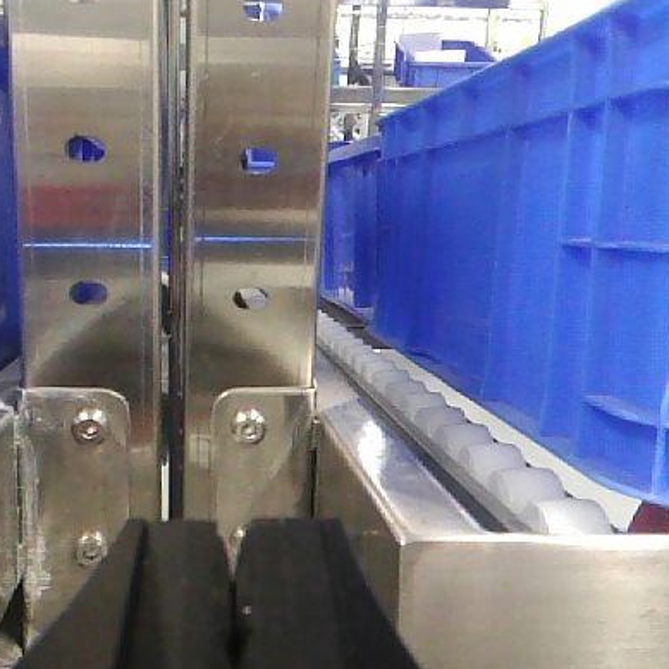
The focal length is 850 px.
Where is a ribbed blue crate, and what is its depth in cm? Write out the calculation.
Pixel: (583, 246)
Edges: (581, 23), (581, 466)
Size in pixels = 466 - 23 = 443 px
True size ≈ 15.2 cm
Distance from the camera = focal length × true size / size in pixels = 850 × 15.2 / 443 = 29.2 cm
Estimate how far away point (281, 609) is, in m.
0.085
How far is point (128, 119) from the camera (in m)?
0.264
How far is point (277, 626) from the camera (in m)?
0.082
